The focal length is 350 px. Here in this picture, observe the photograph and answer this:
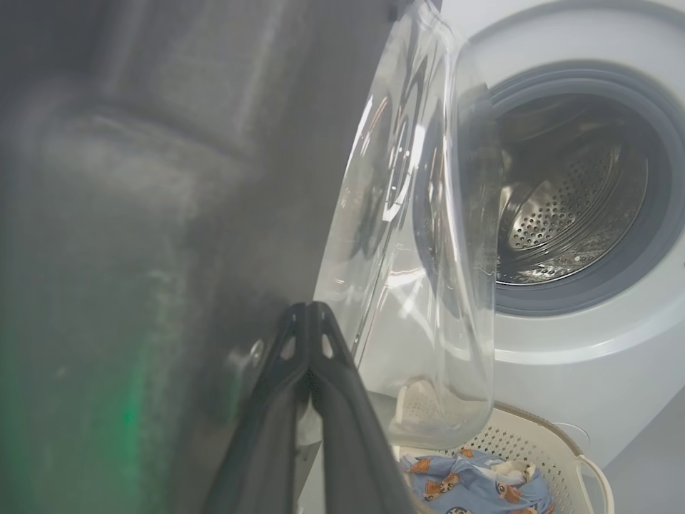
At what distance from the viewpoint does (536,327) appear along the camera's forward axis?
0.565 m

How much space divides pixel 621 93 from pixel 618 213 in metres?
0.152

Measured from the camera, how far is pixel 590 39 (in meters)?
0.412

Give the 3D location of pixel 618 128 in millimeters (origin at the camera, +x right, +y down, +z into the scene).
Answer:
(333, -156, 441)

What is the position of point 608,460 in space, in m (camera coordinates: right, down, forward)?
(0.478, 0.365, 0.624)

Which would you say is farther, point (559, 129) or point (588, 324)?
point (588, 324)

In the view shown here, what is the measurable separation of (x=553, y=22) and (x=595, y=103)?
106 mm

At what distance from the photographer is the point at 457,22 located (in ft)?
1.362

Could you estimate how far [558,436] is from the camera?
0.575 m

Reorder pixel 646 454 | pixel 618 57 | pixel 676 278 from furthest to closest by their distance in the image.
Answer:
1. pixel 646 454
2. pixel 676 278
3. pixel 618 57

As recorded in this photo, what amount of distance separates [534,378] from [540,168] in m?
0.333

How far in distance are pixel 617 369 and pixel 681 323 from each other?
0.108 metres

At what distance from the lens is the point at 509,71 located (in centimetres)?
44.1

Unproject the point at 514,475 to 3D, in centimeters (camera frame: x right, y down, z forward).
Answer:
(26.9, 34.2, 54.1)

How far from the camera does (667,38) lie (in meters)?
0.394

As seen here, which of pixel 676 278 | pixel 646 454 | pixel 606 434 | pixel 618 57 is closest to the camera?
pixel 618 57

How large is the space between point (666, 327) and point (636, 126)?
0.288 metres

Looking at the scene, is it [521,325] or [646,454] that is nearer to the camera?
[521,325]

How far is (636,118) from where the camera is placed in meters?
0.428

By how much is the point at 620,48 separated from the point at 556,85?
0.071m

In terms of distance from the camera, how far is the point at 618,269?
0.506 meters

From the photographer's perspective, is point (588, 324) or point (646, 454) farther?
point (646, 454)

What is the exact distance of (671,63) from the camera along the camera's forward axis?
40.4 cm
